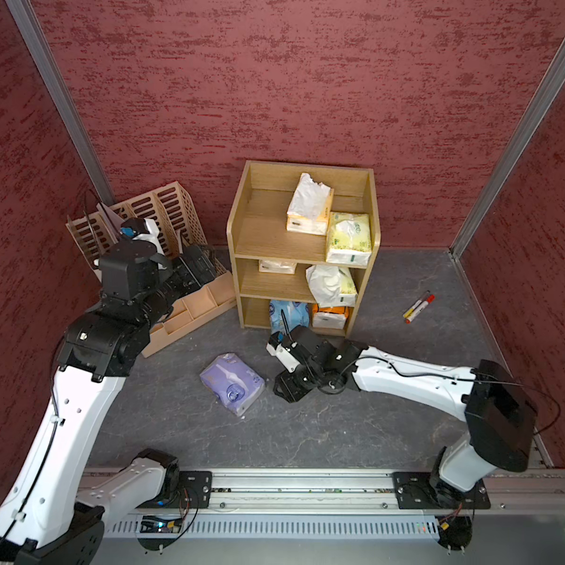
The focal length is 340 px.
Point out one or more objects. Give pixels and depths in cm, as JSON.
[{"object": "small beige tissue box", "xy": [279, 267], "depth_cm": 90.7}]
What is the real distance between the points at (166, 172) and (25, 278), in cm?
47.7
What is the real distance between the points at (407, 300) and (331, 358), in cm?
57.7
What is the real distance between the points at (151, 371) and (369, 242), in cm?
67.1
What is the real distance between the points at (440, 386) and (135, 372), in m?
0.78
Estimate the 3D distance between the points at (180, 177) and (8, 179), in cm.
43.9
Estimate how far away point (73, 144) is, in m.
0.93
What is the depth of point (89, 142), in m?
0.95
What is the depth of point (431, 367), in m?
0.52
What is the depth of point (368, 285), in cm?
80.1
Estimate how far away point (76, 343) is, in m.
0.41
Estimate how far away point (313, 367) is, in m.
0.64
